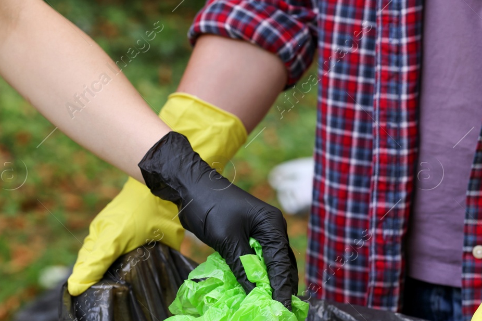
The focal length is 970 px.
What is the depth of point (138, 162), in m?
0.994
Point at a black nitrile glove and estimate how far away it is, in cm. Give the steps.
Location: (222, 213)
Edge pixels: (151, 148), (298, 286)
Apparent size = √((298 − 151)² + (286 − 148)²) = 202 px
Physical size ≈ 20.1 cm
Depth = focal length × physical size / apparent size = 970 × 20.1 / 202 = 96.5 cm
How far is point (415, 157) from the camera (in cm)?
104.9
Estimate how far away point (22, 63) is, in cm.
99.7
